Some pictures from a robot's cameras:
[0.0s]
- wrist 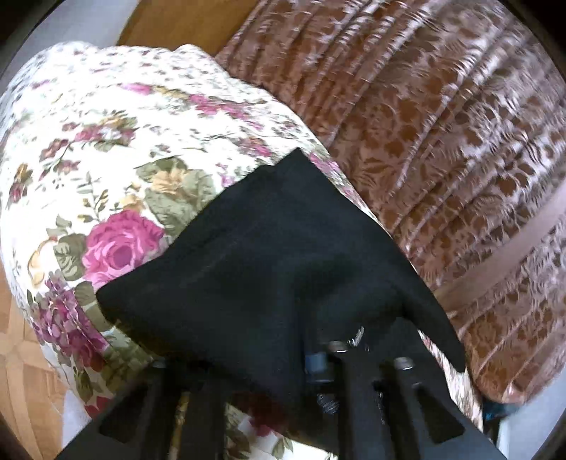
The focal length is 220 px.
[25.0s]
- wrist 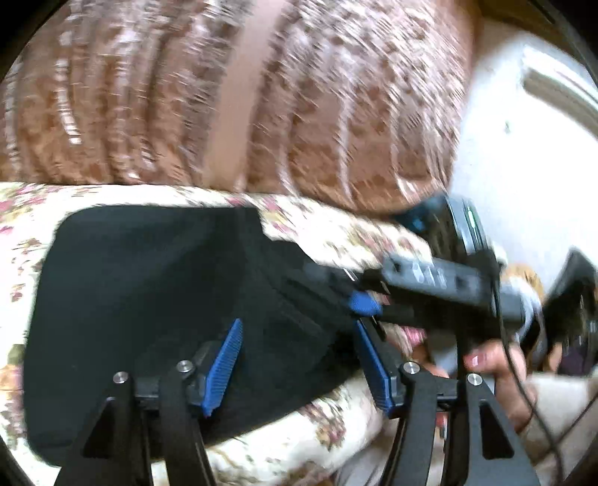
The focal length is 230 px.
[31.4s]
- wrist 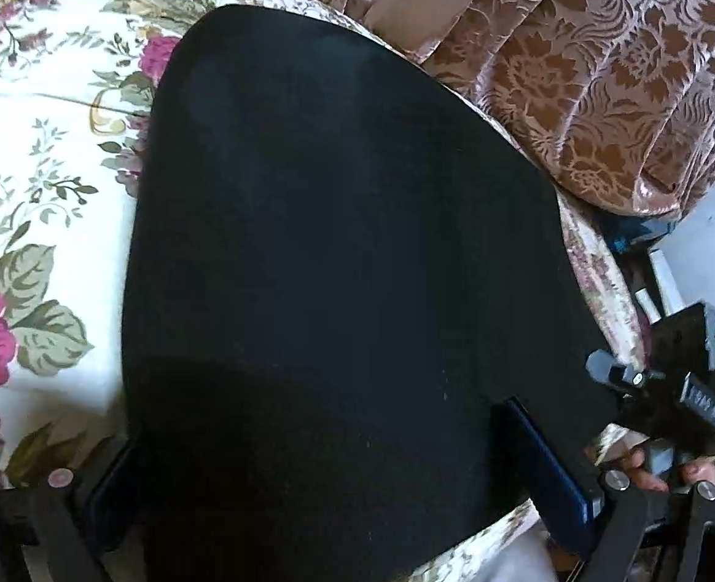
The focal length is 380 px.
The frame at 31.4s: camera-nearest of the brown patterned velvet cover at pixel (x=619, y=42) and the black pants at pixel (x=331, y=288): The black pants.
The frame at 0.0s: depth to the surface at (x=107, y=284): 8.2 cm.
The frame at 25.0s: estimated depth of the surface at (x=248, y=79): 39.3 cm.
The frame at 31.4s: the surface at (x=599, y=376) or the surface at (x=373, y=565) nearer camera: The surface at (x=373, y=565).
